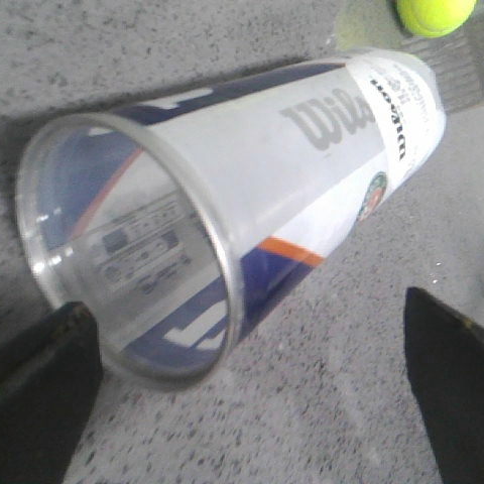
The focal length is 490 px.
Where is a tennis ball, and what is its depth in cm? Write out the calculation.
Position in the image: (426, 17)
Edges: (400, 18), (467, 18)
Apparent size = 467 − 400 = 67 px
Physical size ≈ 5.8 cm
Depth = focal length × physical size / apparent size = 490 × 5.8 / 67 = 42.4 cm
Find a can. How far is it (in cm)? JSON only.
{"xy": [174, 212], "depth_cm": 19.3}
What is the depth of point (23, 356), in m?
0.08
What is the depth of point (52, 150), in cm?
14.4
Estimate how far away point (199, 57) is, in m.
0.22
